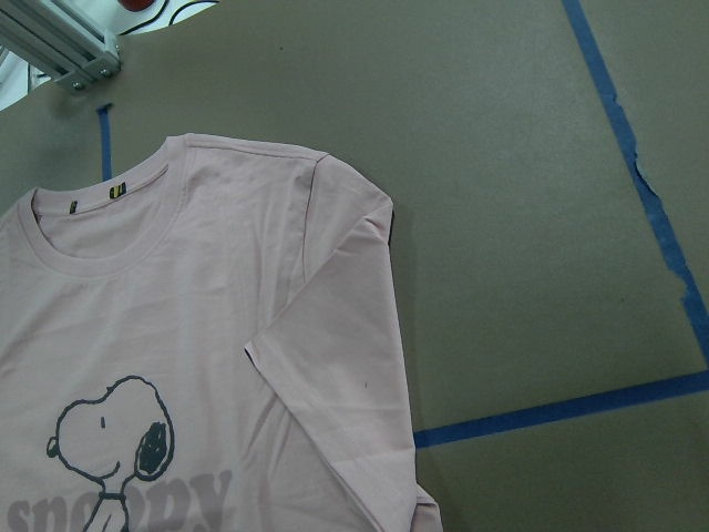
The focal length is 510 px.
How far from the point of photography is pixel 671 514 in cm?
26.5

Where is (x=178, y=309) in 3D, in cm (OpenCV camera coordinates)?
(-13.8, 3.5, 40.0)

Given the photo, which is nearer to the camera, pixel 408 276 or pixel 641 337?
pixel 641 337

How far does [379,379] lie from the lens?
1.094ft

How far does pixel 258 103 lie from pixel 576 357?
12.15 inches

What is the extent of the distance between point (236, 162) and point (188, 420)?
20.3 centimetres

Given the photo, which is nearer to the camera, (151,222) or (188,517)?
(188,517)

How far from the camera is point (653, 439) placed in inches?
10.86

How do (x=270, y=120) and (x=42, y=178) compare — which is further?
(x=42, y=178)

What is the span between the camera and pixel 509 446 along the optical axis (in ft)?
0.981

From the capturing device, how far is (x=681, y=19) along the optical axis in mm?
326

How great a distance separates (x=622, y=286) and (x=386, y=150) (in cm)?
18.1

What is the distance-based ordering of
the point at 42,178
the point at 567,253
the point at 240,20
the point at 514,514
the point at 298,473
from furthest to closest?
the point at 42,178 > the point at 240,20 > the point at 298,473 > the point at 567,253 > the point at 514,514

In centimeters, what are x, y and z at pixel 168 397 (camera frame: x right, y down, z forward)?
(-14.0, 10.0, 38.4)

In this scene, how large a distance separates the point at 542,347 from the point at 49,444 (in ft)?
1.262

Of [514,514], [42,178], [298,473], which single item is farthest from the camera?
[42,178]

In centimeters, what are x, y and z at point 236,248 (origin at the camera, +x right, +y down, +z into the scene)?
(-9.2, -1.2, 39.6)

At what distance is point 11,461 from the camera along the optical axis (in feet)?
1.374

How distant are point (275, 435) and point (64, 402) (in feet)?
0.635

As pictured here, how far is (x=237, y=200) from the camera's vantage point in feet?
1.337

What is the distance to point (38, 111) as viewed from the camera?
1.698 feet

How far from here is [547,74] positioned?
1.140 feet

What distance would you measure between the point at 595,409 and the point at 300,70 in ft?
1.076
